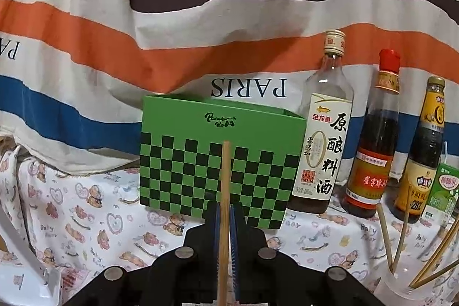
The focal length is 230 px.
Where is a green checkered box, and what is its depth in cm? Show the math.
Location: (184, 131)
Endpoints: (140, 146), (295, 172)
Size in pixels = √((295 - 140)² + (172 - 146)²) = 157 px
Real size ≈ 17.3 cm
Depth = focal length × real size / size in pixels = 230 × 17.3 / 157 = 25.3 cm
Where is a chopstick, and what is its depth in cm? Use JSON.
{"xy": [380, 208], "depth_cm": 22.2}
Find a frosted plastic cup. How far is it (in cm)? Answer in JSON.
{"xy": [392, 290], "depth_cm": 19.5}
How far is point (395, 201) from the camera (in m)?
0.306
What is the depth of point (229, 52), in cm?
30.4
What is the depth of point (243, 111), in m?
0.225
